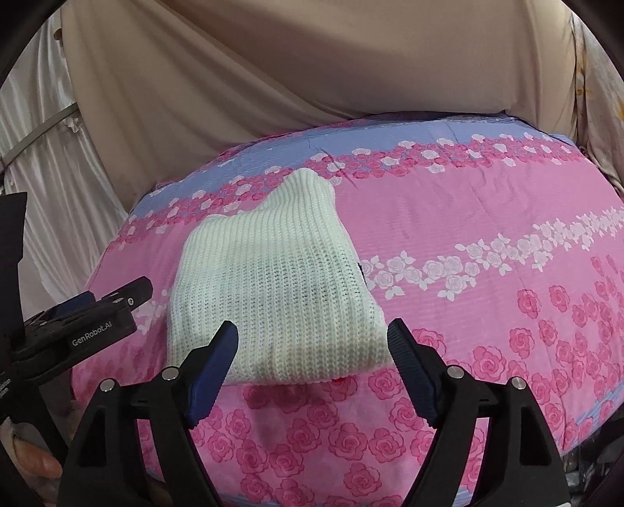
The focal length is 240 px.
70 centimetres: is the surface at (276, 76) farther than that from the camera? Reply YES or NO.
NO
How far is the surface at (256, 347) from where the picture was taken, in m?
0.190 metres
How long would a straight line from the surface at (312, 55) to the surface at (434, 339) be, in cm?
60.7 centimetres
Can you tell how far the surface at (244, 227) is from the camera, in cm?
27.0 centimetres
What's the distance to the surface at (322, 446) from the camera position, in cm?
16.5 centimetres
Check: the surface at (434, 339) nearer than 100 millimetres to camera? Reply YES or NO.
NO
